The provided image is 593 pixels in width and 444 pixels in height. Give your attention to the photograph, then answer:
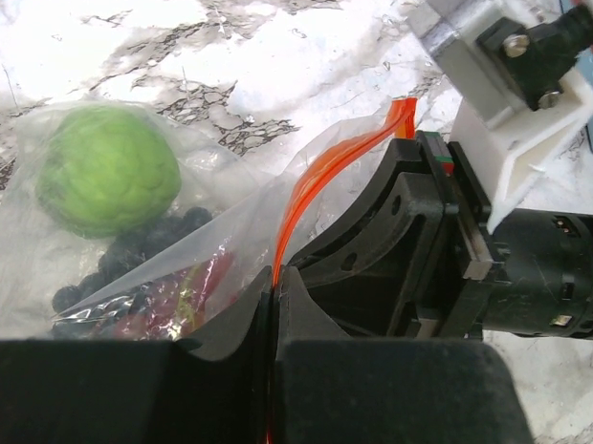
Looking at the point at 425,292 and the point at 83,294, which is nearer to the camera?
the point at 425,292

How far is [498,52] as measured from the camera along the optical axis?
103mm

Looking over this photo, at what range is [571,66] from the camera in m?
0.104

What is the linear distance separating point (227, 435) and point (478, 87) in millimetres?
113

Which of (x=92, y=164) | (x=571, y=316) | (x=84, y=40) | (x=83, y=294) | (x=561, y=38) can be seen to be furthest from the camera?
(x=84, y=40)

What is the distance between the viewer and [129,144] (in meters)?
0.206

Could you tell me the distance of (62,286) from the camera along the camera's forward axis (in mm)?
220

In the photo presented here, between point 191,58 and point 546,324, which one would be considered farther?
point 191,58

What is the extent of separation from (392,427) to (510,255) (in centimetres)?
13.9

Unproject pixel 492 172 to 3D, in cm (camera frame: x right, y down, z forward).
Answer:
(6.7, -1.7, 12.8)

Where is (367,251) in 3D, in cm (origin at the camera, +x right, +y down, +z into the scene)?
(2.8, 1.2, 14.8)

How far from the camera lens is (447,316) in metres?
0.143

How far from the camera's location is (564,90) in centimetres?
11.0

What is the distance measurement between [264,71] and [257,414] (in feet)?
0.885

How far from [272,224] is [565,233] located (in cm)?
15.8

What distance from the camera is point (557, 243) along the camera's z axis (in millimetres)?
148

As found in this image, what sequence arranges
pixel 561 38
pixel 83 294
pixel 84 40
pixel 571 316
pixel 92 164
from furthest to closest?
pixel 84 40 > pixel 83 294 > pixel 92 164 > pixel 571 316 > pixel 561 38

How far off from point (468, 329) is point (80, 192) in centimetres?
19.7

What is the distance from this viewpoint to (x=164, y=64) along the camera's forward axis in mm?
270

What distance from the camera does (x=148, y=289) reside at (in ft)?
0.725

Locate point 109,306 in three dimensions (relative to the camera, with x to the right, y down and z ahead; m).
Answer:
(-0.109, 0.049, 0.216)

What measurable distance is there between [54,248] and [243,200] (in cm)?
11.9

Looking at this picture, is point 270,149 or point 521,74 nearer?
point 521,74
